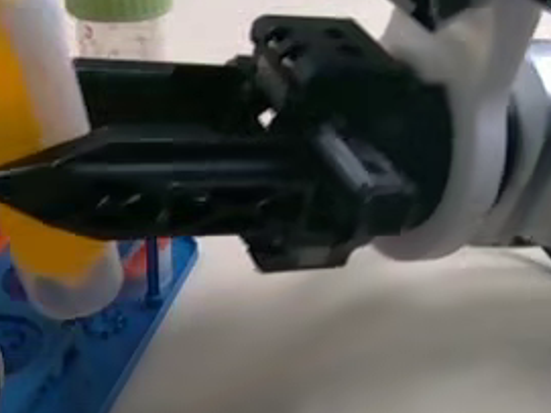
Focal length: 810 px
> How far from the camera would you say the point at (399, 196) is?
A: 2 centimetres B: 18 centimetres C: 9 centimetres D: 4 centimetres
B
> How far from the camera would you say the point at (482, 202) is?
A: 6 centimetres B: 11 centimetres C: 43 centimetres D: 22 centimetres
D
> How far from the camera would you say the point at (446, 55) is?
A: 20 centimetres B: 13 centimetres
A
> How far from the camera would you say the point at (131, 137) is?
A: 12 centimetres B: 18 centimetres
B
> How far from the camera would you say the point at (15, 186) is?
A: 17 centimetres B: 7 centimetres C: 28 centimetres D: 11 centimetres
A
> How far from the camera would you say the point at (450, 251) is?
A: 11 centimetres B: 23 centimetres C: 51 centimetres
B
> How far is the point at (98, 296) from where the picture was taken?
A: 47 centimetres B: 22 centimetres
B
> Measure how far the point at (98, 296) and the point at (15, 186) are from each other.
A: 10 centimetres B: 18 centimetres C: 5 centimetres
C
